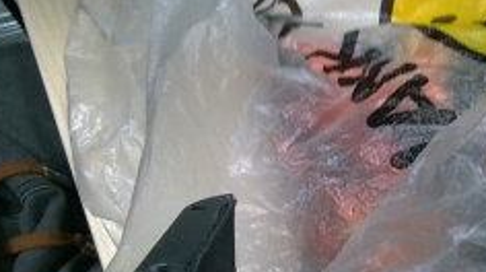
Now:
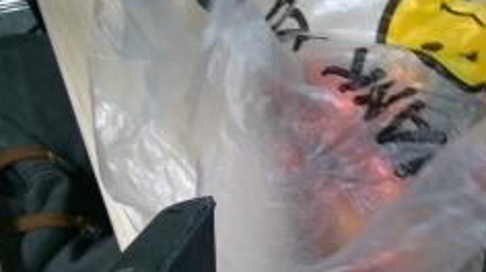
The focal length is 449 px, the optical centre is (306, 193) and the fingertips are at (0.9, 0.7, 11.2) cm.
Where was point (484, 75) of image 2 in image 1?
out of view
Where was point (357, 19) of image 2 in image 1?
out of view
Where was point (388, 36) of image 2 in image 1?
[393, 15]
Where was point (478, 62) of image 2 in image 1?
out of view
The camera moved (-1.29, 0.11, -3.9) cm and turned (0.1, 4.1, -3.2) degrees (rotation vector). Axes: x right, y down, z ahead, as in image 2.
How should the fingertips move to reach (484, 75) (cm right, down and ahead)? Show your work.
Match in image 1: out of view, so can't triangulate
Depth by eye ≈ 23.2 cm
Right of the camera = (x − centre x) × depth ÷ focal length = (484 − 306) × 23.2 ÷ 449 = 9.2 cm
Down from the camera = (y − centre y) × depth ÷ focal length = (75 − 193) × 23.2 ÷ 449 = -6.1 cm
Offset = (right, down, depth) − fingertips = (9.2, -6.1, 23.2) − (0.9, 0.7, 11.2) = (8.3, -6.8, 12.0) cm
Between the fingers? no
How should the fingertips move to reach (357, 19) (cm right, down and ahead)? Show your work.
Match in image 1: out of view, so can't triangulate
Depth by eye ≈ 24.7 cm
Right of the camera = (x − centre x) × depth ÷ focal length = (357 − 306) × 24.7 ÷ 449 = 2.8 cm
Down from the camera = (y − centre y) × depth ÷ focal length = (19 − 193) × 24.7 ÷ 449 = -9.6 cm
Offset = (right, down, depth) − fingertips = (2.8, -9.6, 24.7) − (0.9, 0.7, 11.2) = (1.9, -10.3, 13.5) cm
Between the fingers? no
